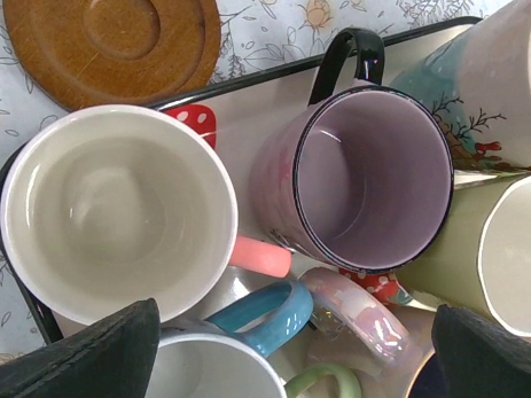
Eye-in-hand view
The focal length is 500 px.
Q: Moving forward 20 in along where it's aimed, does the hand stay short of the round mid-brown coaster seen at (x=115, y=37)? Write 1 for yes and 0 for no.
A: 0
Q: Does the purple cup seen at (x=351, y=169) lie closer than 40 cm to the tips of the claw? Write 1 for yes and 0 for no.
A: 1
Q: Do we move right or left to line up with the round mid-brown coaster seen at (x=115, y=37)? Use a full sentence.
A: Compared with the jaws, the round mid-brown coaster seen at (x=115, y=37) is off to the left.
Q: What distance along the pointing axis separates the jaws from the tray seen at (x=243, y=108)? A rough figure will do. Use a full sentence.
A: Only counting the approach direction, the tray seen at (x=243, y=108) is forward of the fingertip plane by 0.18 m.
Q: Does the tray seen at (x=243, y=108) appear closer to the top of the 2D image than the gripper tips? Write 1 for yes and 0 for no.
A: 1.
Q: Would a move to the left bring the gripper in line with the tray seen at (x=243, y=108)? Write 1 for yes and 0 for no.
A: 1
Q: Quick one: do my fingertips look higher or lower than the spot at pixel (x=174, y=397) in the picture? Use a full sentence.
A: In the picture, the fingertips appear higher than the spot at pixel (x=174, y=397).
